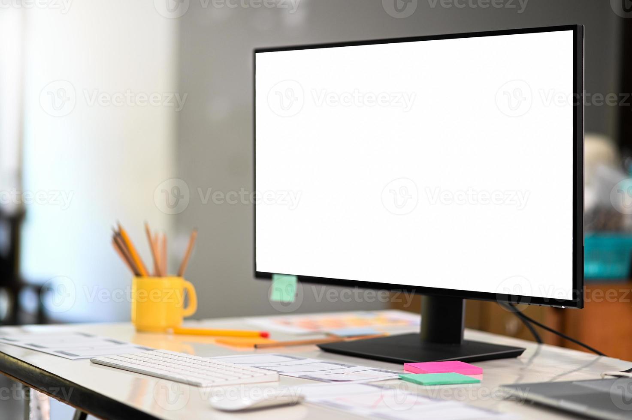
Ignore everything else; how wide is the computer monitor?
0.44 metres.

Figure out the length of the pencil near (314, 342).
0.19 metres.

What does the white computer mouse measure lengthwise?
0.10 metres.

